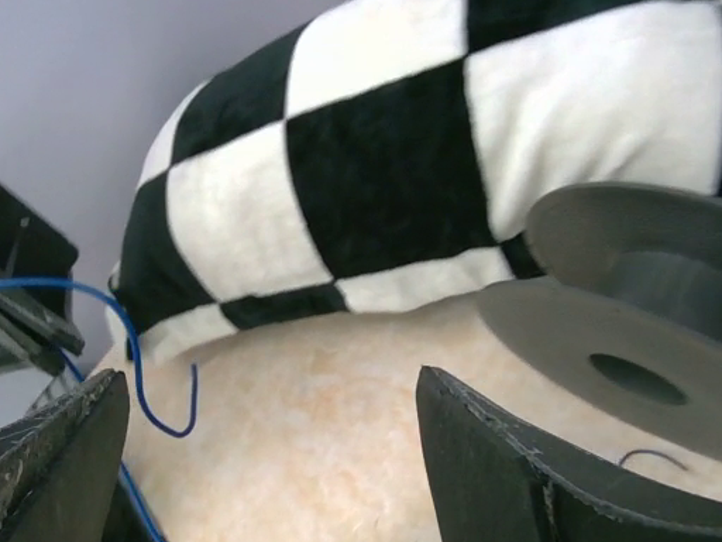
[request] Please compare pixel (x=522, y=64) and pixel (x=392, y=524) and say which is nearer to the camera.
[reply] Pixel (x=522, y=64).
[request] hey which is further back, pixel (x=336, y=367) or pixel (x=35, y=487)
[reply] Pixel (x=336, y=367).
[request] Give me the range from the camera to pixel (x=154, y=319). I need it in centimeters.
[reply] 65.2 cm.
